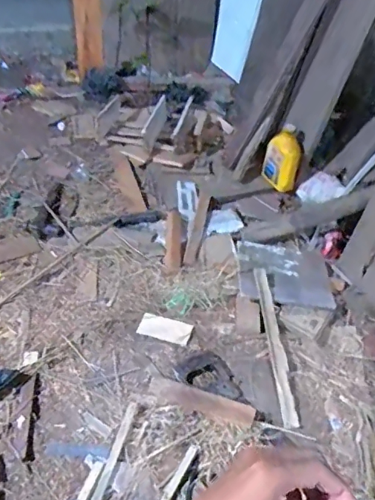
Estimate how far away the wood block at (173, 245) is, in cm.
127.4
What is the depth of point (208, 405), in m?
0.972
